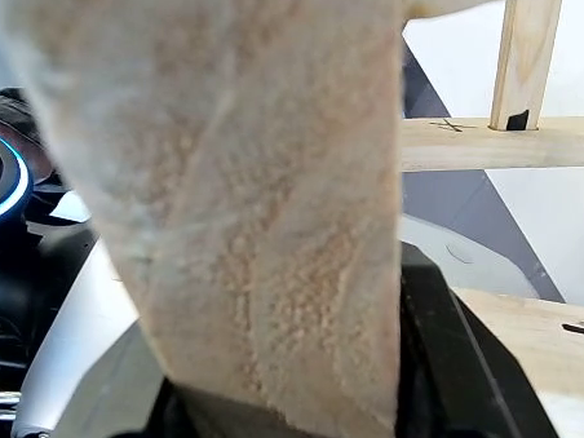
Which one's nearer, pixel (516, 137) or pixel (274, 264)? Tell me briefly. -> Pixel (274, 264).
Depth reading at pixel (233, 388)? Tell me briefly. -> 5.9 centimeters or so.
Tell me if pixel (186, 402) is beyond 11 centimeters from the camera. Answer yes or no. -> no
